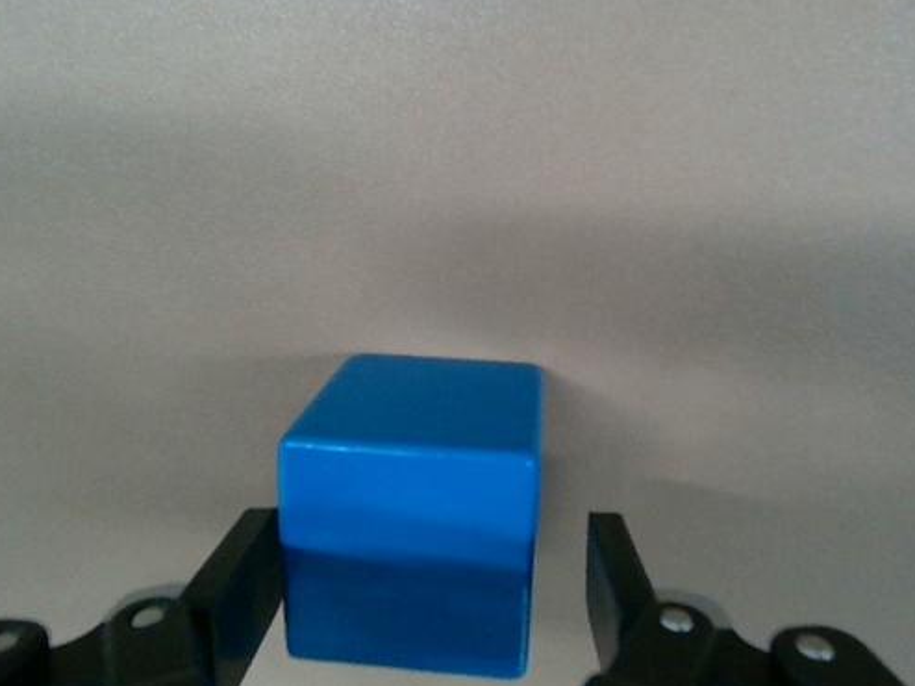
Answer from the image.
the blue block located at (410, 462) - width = 4.8 centimetres.
